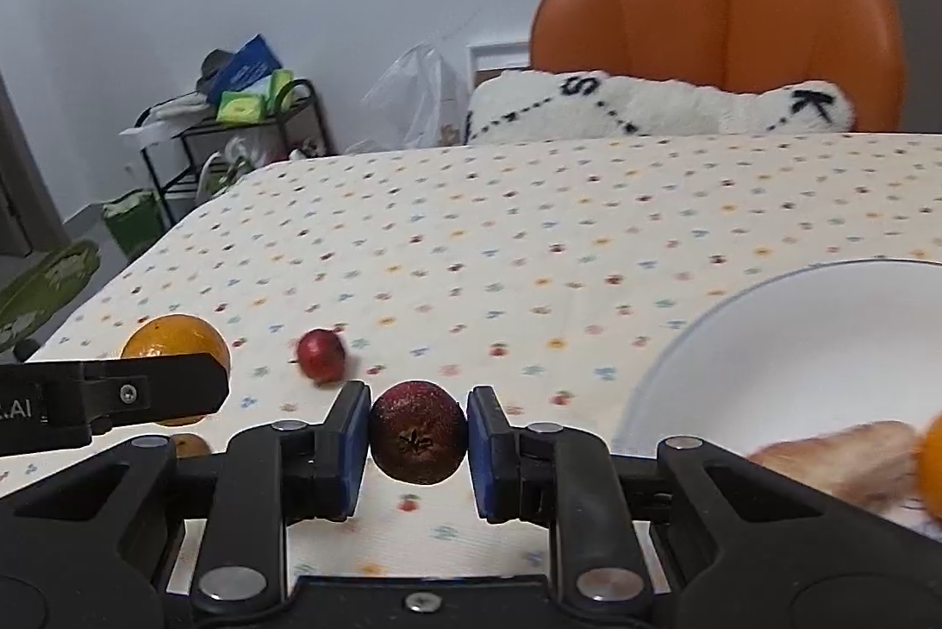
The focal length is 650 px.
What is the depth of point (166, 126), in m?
1.910
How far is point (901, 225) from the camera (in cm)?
28.2
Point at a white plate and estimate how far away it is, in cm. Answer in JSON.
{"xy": [818, 350], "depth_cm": 20.6}
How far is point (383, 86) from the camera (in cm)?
156.7
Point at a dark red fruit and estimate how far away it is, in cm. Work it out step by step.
Pixel: (415, 420)
Edges: (417, 380), (417, 484)
Span in pixels = 484 − 380 = 104 px
True span ≈ 2.1 cm
Distance = focal length × true span / span in pixels = 650 × 2.1 / 104 = 13.1 cm
